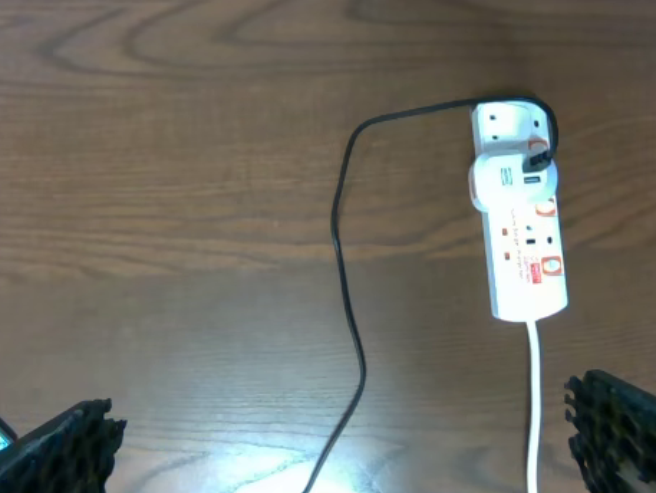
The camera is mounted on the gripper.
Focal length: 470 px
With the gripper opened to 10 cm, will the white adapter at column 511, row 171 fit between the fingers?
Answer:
Yes
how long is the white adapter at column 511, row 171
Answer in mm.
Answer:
Approximately 204 mm
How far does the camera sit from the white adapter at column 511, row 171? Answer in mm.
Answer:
Approximately 395 mm
